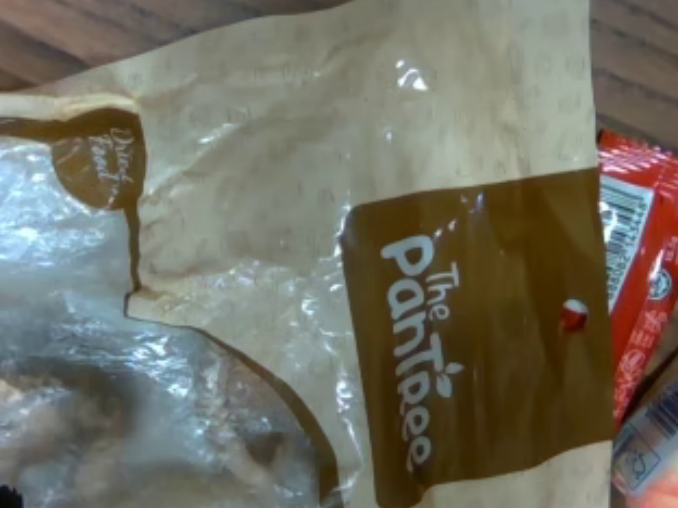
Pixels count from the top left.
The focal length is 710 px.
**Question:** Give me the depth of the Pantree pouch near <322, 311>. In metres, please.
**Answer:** Its depth is about 0.148 metres.

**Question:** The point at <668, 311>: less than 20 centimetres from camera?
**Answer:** yes

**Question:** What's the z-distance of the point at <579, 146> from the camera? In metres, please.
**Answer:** Depth: 0.159 metres.

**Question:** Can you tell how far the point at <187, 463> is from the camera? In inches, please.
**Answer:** Maybe 6.4 inches.

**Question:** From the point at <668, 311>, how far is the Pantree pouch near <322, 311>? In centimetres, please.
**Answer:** I'd say 8.6 centimetres.

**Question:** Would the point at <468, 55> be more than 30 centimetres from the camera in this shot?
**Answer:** no

